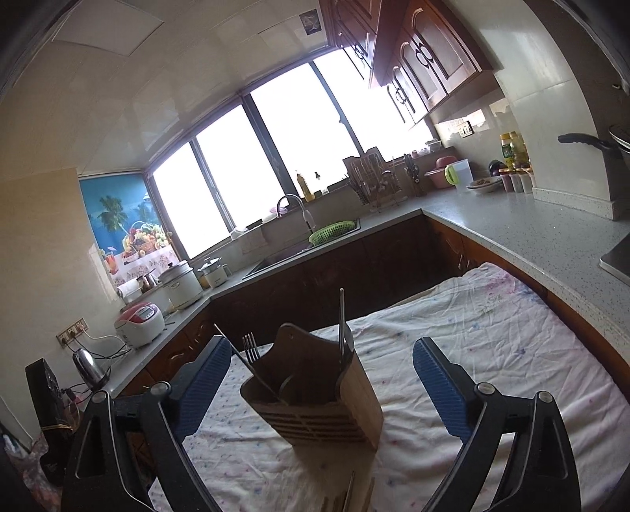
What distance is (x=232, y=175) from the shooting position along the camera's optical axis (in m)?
1.97

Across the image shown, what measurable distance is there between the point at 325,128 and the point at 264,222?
0.92m

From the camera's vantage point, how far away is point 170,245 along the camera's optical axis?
215.9cm

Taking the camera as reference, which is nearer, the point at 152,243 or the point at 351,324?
the point at 351,324

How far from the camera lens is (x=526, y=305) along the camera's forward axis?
0.32 meters

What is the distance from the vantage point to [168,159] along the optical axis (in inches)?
77.06

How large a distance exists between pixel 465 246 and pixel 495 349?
53.6cm

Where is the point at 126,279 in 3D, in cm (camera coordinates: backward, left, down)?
(-153.2, 158.9, 8.0)

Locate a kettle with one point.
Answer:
(91, 366)

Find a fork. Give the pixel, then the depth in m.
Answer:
(250, 349), 0.320 m

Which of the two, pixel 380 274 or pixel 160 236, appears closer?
pixel 380 274

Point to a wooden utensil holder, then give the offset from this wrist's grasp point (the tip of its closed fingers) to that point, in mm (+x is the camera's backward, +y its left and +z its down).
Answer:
(327, 410), offset (-100, -7, 113)

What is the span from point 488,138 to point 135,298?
8.353 feet

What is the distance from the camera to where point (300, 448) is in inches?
11.57

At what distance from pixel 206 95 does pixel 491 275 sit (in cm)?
222.1

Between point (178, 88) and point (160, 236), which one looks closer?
point (178, 88)

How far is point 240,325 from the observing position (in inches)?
61.45

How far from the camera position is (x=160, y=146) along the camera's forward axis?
1.83m

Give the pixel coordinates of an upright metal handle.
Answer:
[341, 315]

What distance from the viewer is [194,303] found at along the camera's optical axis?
59.86 inches

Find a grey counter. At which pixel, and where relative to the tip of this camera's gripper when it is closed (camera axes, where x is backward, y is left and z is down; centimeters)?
(512, 229), offset (-34.9, -49.8, -14.3)

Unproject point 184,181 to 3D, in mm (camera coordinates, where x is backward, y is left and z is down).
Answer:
(-2027, 1342, -876)
